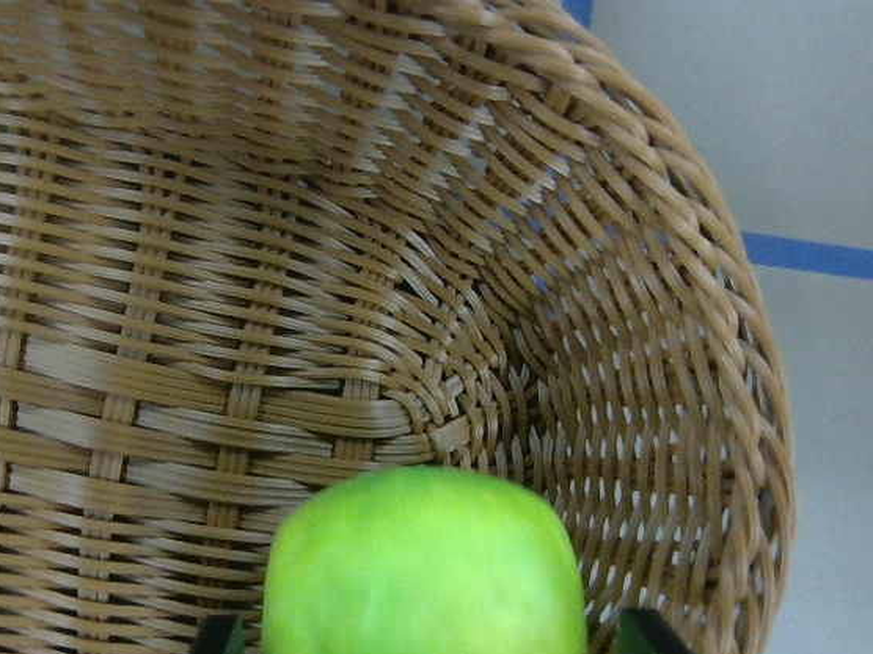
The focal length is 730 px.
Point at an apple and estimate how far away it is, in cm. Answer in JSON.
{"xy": [424, 628], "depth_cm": 14.3}
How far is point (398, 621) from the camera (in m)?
0.14
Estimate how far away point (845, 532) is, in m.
0.25
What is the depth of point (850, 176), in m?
0.24
